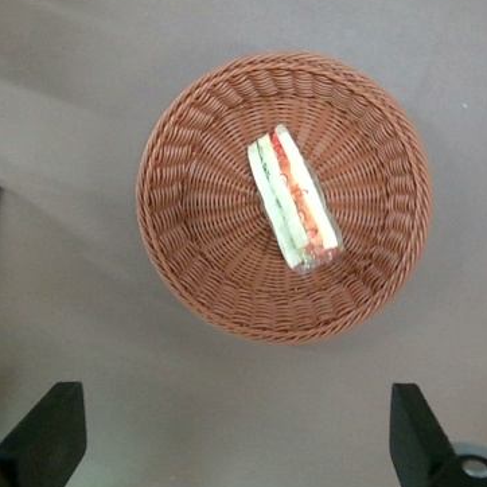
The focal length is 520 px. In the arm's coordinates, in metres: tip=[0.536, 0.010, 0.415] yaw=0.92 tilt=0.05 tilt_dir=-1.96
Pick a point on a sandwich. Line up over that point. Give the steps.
Sandwich: pixel (293, 201)
Spot straight below the gripper: (282, 220)
Error right in the picture ≈ 0.011 m
Error up in the picture ≈ 0.016 m
Picture right, in the arm's axes = (cos(yaw), sin(yaw)) = (cos(0.92), sin(0.92)) = (0.606, 0.796)
Picture up, in the arm's axes = (-sin(yaw), cos(yaw)) = (-0.796, 0.606)
Move = error right × picture right + error up × picture up = 0.011 × (0.606, 0.796) + 0.016 × (-0.796, 0.606) = (-0.006, 0.018) m
Target = tip + move = (0.536, 0.010) + (-0.006, 0.018) = (0.530, 0.028) m
Distance to move = √((-0.006)² + 0.018²) = 0.019 m
Lined up before moving (within 0.02 m)? 0.019 < 0.02, so yes
